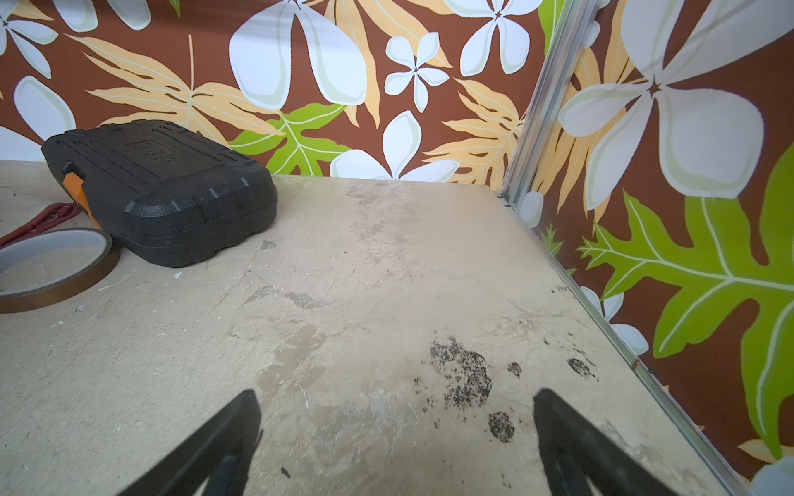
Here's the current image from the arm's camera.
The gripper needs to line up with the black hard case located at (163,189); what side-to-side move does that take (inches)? left by 8.3
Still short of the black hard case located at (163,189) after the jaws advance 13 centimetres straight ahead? yes
